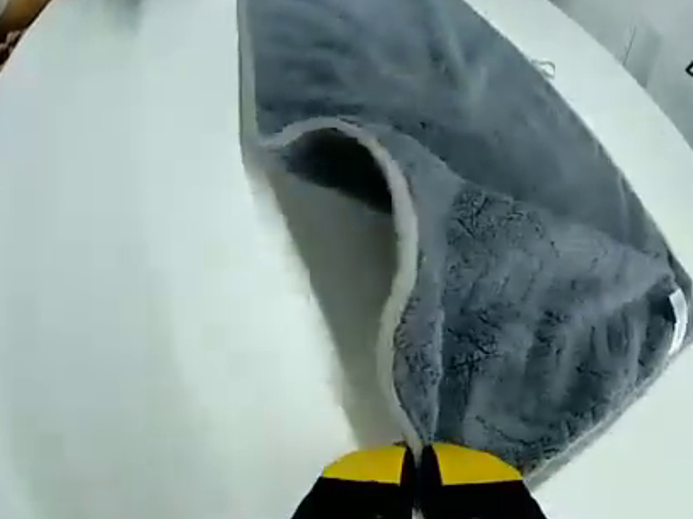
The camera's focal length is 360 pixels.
(1) Give me the depth of the point at x=148, y=210.
Solution: 15.3 cm.
(2) The point at x=555, y=259 and the point at x=193, y=41: which one is nearer to the camera?
Solution: The point at x=555, y=259.
(3) Which of these is closer to the viewer: the point at x=652, y=235 or the point at x=239, y=339?
Solution: The point at x=239, y=339.
(4) Depth to the point at x=683, y=513, please.
Solution: 12.0 cm.
(5) Is the camera more than 50 cm away from the point at x=176, y=26?
Solution: No.
(6) how far is the point at x=176, y=26 from the point at x=652, y=235 in real life
Solution: 46.5 cm.
